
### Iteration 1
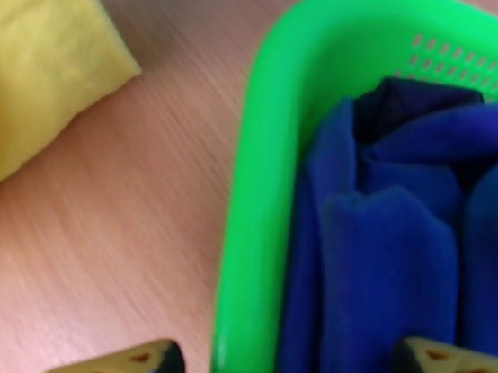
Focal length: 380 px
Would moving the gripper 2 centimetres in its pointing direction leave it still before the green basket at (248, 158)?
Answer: Yes

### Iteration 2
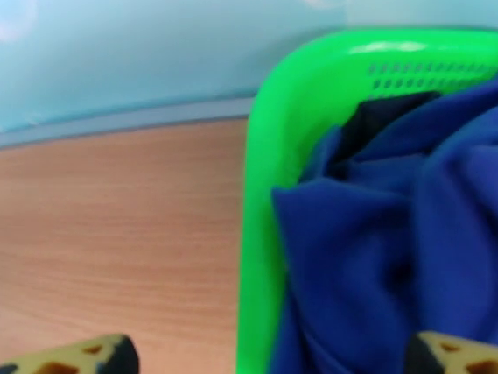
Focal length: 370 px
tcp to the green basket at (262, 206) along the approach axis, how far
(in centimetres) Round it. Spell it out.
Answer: Eight centimetres

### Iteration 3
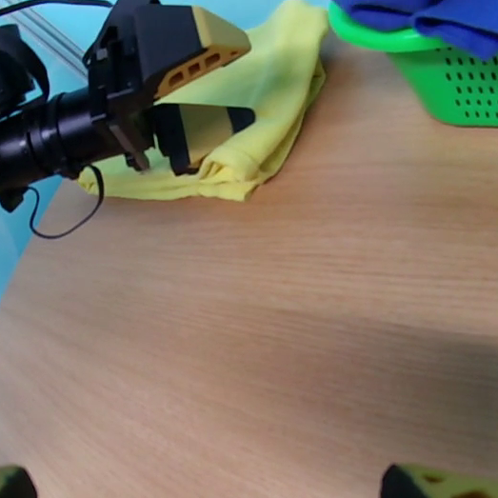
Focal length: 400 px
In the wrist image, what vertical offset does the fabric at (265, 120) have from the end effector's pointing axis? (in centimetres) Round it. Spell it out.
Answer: Up seven centimetres
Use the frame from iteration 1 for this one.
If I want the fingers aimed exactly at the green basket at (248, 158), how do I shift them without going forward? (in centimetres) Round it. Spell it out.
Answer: Left one centimetre, up four centimetres
